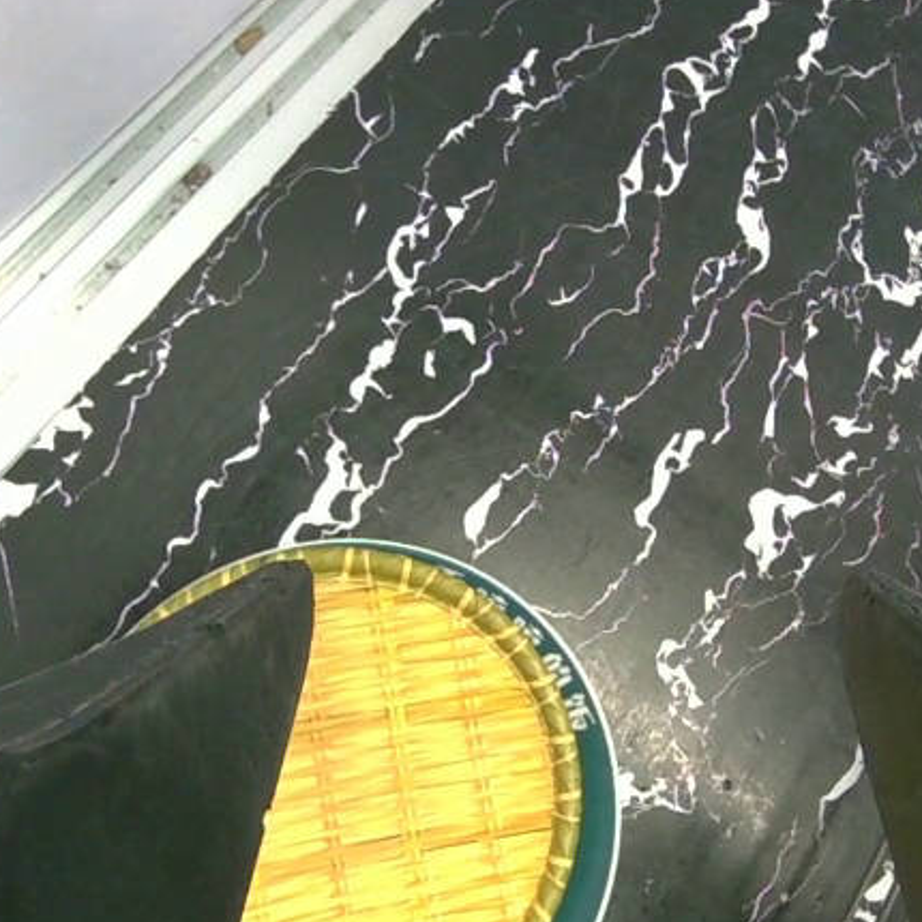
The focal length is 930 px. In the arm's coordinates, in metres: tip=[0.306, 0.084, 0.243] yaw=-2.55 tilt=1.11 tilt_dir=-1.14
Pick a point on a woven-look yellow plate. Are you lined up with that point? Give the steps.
Woven-look yellow plate: pixel (417, 867)
Where the gripper would land if lowered straight down: (411, 635)
Offset right in the picture: about 0.006 m
Offset up in the picture: about -0.082 m
Picture right, in the arm's axes = (cos(yaw), sin(yaw)) = (cos(-2.55), sin(-2.55)) = (-0.830, -0.558)
Picture up, in the arm's axes = (-sin(yaw), cos(yaw)) = (0.558, -0.830)
Move = offset right * picture right + offset up * picture up = 0.006 * (-0.830, -0.558) + (-0.082) * (0.558, -0.830) = (-0.051, 0.065) m
Target = tip + move = (0.306, 0.084) + (-0.051, 0.065) = (0.255, 0.149) m
Distance to move = sqrt((-0.051)^2 + 0.065^2) = 0.083 m
Lined up (within 0.02 m)? 0.083 >= 0.02, so no
